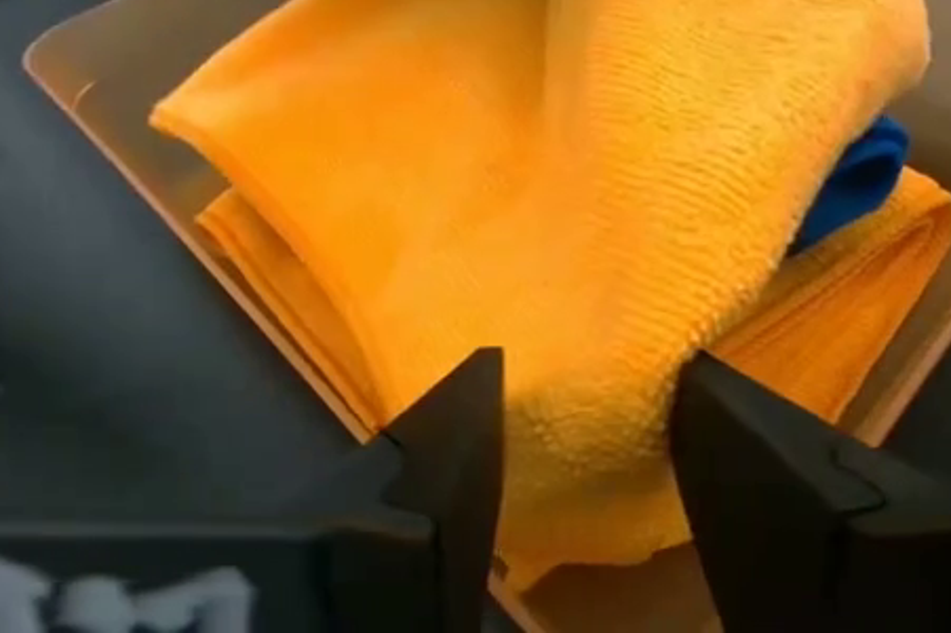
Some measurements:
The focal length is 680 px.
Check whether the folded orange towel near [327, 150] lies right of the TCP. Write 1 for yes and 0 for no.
0

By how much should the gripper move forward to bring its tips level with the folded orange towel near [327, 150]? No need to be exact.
9 cm

